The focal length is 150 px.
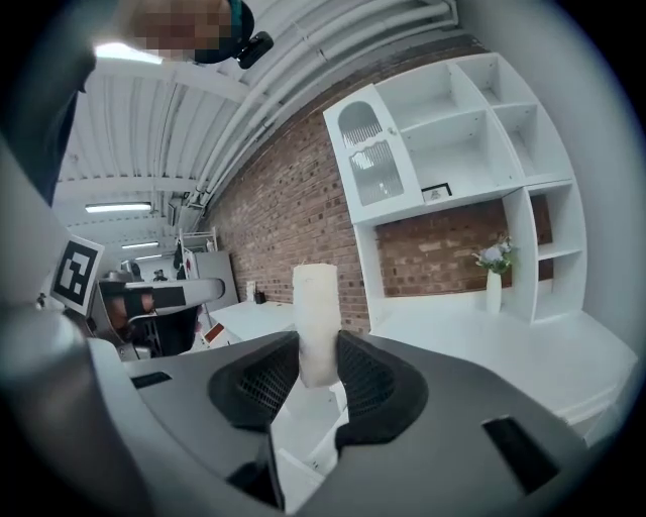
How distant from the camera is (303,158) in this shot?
114.7 centimetres

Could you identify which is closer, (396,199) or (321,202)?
(396,199)

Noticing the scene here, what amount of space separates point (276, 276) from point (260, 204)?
2.598 feet

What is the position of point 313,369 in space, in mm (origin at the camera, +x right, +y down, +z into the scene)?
(-6, 88, 101)

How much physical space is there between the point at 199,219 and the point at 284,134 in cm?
285.1

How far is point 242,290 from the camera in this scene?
6.694 ft

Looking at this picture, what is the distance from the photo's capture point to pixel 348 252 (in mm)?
1021

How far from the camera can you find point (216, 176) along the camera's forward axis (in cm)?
169.7

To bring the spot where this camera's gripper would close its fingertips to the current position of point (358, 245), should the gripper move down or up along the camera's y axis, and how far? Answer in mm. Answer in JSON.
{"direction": "up", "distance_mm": 93}

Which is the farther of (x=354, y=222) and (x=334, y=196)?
(x=334, y=196)

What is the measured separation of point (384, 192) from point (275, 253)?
1200 mm

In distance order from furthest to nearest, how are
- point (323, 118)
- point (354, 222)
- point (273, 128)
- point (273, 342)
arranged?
point (273, 128), point (323, 118), point (354, 222), point (273, 342)

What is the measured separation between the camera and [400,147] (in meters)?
0.477

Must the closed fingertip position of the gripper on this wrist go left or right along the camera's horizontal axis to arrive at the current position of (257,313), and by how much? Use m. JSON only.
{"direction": "left", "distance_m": 0.567}

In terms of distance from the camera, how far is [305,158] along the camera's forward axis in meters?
1.134

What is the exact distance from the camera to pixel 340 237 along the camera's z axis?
104.5 centimetres

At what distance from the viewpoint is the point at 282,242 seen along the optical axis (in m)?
1.406

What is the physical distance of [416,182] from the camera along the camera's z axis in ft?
1.536

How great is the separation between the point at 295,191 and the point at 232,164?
109.1cm

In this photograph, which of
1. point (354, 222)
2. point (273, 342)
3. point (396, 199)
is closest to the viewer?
point (273, 342)

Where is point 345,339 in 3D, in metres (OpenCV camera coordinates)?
(0.016, 0.058, 0.095)

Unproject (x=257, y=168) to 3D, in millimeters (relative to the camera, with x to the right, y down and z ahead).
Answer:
(-729, -993, 1532)

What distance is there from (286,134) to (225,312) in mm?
1917

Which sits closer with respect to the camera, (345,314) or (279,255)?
(345,314)

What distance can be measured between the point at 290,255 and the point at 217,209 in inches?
81.48

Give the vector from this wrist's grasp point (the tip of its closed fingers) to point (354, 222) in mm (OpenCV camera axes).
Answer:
(149, -191, 530)

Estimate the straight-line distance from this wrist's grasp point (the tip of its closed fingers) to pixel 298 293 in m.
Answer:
0.027
